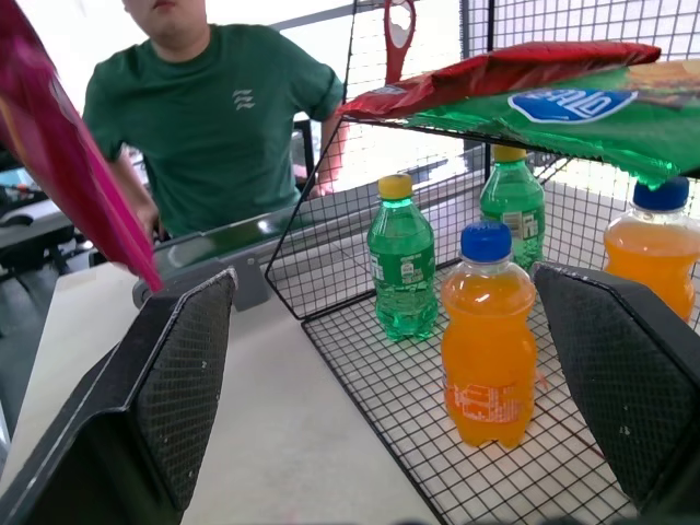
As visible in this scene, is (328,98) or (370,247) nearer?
(370,247)

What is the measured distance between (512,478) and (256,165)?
781 millimetres

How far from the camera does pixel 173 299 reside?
0.245 ft

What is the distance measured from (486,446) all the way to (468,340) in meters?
0.10

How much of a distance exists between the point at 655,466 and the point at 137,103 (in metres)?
0.94

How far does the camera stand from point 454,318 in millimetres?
265

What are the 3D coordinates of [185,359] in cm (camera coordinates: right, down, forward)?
(-2.6, 1.6, 7.1)

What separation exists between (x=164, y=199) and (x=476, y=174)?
25.85 inches

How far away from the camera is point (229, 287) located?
95mm

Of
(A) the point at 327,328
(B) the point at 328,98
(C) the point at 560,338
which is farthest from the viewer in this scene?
(B) the point at 328,98

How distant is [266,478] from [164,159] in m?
0.74

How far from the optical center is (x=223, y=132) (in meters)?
0.86

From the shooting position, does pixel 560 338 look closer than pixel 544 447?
Yes

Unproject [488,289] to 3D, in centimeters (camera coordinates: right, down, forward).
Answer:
(8.6, 1.6, 25.6)

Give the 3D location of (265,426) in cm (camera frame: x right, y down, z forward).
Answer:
(-6.5, 13.5, 35.3)

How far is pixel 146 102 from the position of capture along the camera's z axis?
32.30 inches

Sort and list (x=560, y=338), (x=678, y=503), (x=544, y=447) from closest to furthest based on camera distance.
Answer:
(x=678, y=503) → (x=560, y=338) → (x=544, y=447)

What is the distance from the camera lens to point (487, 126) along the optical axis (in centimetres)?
19.6

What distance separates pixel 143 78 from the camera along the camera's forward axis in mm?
808

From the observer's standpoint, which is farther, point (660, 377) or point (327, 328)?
point (327, 328)

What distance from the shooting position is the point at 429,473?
0.29 m

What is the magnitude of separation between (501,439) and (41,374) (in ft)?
1.59

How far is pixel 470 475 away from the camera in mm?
287
